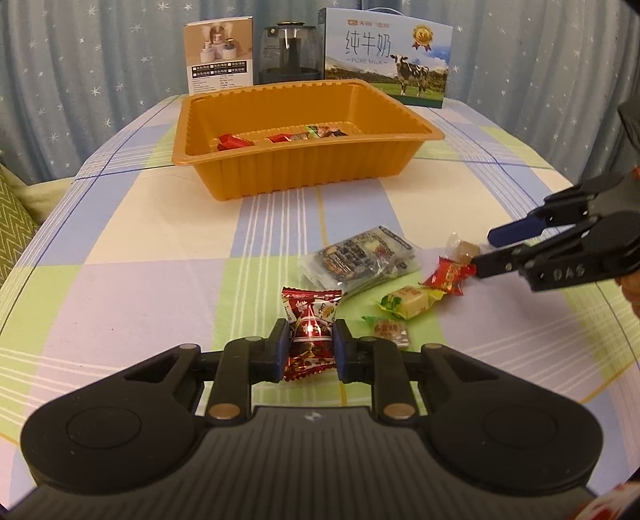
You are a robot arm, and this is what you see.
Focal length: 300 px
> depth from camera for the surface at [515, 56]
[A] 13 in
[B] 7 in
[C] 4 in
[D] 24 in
[D]
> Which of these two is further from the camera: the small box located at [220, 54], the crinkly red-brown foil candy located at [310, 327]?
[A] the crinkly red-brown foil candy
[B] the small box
[B]
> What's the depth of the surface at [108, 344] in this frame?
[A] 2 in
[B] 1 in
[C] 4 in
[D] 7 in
[D]
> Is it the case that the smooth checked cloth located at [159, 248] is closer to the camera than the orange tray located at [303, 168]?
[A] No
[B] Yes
[B]
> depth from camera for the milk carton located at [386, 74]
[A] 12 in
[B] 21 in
[B]
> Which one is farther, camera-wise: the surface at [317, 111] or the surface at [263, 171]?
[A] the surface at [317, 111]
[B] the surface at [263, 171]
[A]
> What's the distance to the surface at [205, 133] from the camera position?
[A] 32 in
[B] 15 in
[B]
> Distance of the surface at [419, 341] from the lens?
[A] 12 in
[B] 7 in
[B]
